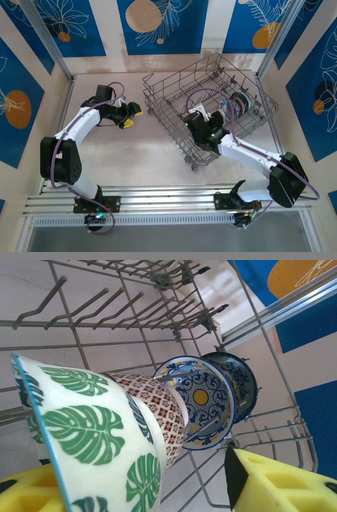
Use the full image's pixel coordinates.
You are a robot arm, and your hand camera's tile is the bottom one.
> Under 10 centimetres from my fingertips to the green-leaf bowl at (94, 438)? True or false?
true
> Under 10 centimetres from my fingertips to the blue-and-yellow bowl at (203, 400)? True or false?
false
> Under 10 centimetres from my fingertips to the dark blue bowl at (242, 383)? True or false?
false
